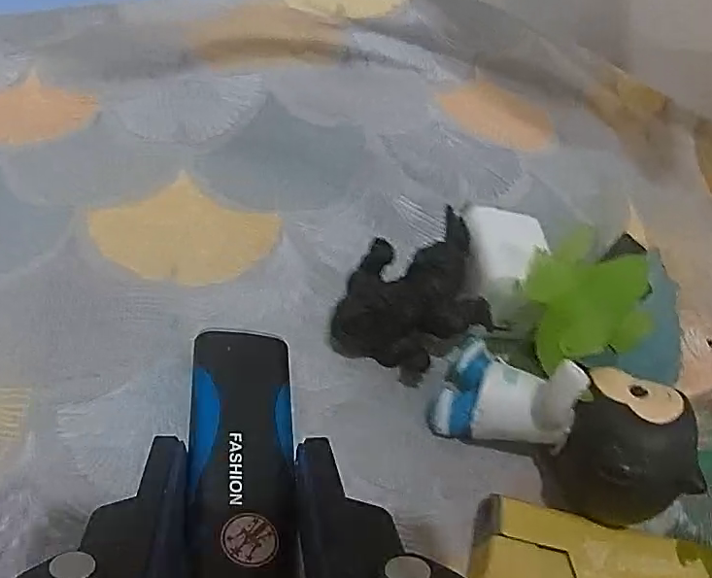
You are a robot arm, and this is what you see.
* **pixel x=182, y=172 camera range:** 17.4 cm
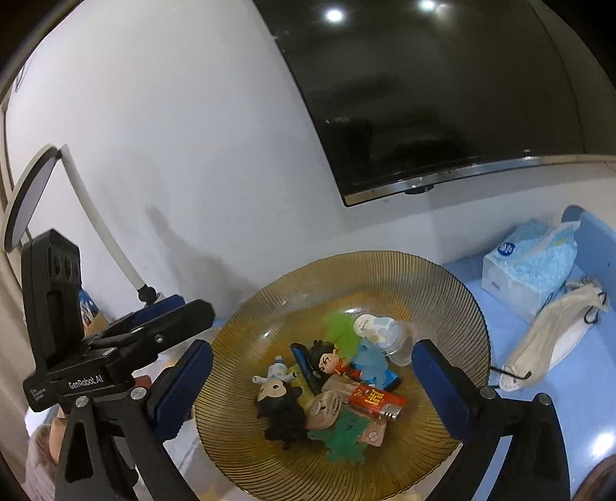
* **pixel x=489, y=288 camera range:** 22.9 cm
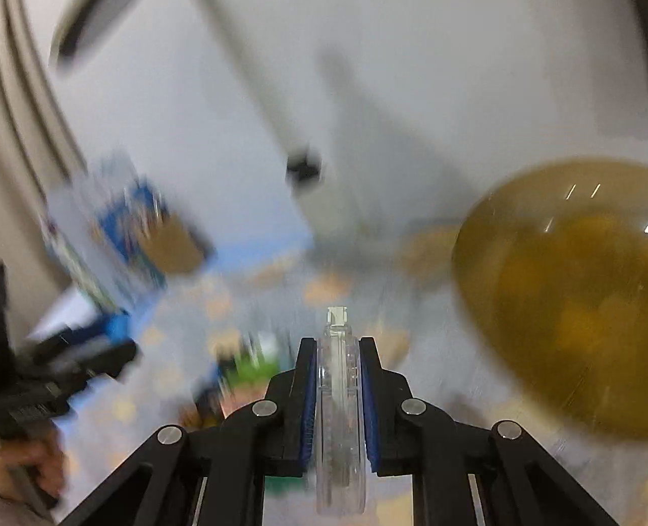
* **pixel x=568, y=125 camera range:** 21.2 cm
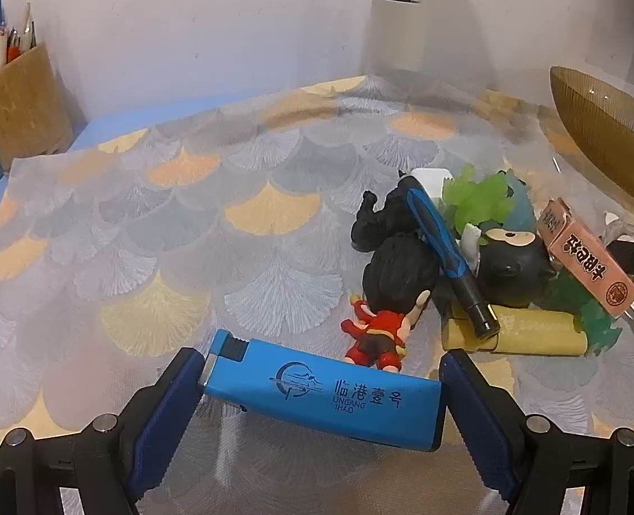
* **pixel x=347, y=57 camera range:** 30.5 cm
